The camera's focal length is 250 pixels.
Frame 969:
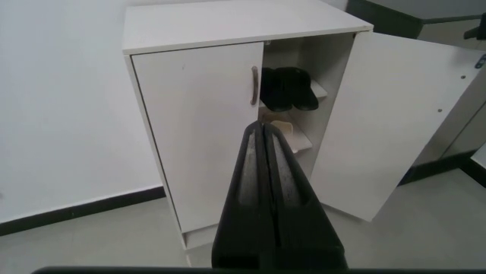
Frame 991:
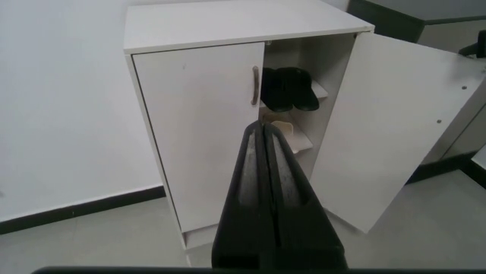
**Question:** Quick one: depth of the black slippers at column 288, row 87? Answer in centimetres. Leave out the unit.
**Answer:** 70.5

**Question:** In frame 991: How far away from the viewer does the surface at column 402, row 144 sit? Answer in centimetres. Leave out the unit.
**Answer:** 64.6

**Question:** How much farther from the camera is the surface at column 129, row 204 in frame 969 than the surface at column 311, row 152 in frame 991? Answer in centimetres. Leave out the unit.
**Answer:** 17.6

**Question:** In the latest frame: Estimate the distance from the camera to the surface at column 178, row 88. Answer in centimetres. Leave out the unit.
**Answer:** 47.6

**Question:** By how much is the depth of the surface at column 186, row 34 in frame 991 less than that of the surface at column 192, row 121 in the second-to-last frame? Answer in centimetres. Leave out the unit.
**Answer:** 8.4

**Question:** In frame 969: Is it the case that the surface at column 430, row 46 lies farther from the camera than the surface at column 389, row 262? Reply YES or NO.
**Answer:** NO

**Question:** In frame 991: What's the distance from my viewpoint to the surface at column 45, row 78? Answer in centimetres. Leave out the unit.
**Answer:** 65.6

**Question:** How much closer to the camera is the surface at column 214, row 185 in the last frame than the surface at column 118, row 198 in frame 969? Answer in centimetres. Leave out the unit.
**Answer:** 30.2

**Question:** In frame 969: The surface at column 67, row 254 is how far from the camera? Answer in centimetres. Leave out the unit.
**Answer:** 92.2

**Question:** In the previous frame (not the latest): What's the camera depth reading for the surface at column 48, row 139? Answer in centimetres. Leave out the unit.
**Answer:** 76.8

